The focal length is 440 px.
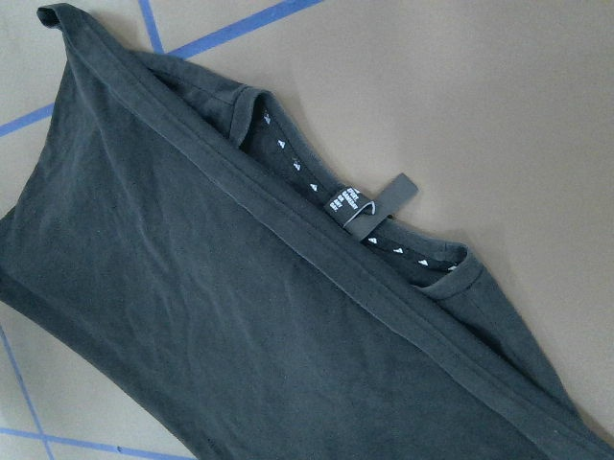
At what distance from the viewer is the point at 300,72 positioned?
0.311m

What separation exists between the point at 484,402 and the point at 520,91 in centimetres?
20.8

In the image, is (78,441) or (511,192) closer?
(511,192)

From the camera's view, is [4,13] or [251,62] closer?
[251,62]

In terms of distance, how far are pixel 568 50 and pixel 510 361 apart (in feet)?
0.644

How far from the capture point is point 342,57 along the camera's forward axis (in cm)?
29.6

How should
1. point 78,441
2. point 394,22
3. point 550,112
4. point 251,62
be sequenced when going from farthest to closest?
1. point 78,441
2. point 251,62
3. point 394,22
4. point 550,112

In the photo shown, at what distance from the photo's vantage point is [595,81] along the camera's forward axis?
9.54 inches

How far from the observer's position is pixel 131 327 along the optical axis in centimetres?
45.3

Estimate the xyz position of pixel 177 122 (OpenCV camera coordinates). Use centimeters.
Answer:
(-10.3, -8.4, 34.9)

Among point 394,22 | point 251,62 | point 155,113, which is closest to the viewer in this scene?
point 394,22

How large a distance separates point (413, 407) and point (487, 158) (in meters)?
0.193

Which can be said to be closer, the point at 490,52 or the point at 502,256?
the point at 490,52

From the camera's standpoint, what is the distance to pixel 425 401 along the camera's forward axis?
0.332 metres

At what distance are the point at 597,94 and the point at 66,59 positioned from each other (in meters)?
0.415

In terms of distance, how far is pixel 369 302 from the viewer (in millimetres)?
316

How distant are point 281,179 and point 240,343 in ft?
0.516

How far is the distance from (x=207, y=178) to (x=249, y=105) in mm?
72

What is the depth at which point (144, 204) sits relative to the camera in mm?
396

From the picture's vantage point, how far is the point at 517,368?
0.980 feet

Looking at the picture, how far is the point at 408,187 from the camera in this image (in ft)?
0.979

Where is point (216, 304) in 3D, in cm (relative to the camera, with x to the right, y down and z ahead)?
(-8.1, 6.7, 39.3)

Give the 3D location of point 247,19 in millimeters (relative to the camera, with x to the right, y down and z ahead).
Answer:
(-44, -150, 317)
